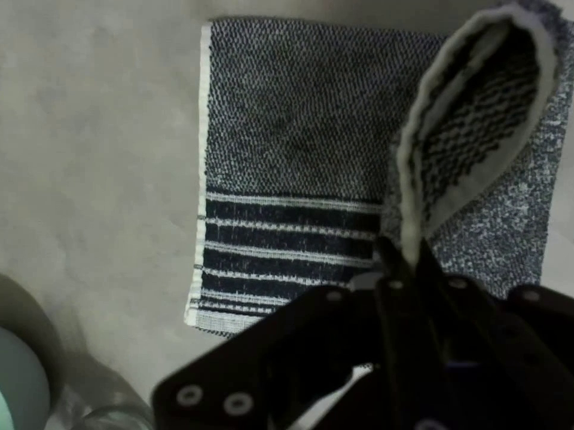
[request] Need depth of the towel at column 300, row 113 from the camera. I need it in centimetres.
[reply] Around 30.3 centimetres.
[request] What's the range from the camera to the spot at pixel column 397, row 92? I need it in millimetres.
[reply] Around 280 millimetres.
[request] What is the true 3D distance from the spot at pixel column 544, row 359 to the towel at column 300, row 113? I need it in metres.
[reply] Around 0.243 metres.
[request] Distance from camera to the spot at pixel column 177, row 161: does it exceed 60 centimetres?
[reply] No.
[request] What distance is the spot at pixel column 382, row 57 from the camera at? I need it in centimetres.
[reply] Around 28.1 centimetres.
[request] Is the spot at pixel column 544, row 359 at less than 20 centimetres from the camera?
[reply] Yes.
